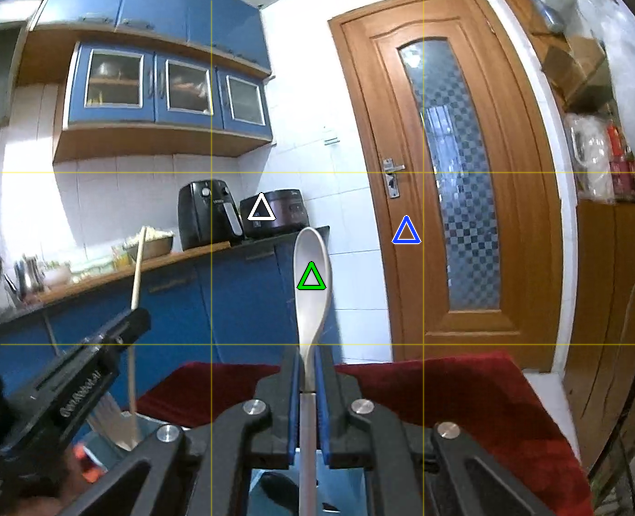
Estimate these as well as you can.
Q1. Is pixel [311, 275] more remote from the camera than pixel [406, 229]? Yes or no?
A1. no

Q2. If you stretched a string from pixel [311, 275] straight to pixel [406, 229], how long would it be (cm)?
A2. 117.7

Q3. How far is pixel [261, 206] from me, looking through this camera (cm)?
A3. 127.3

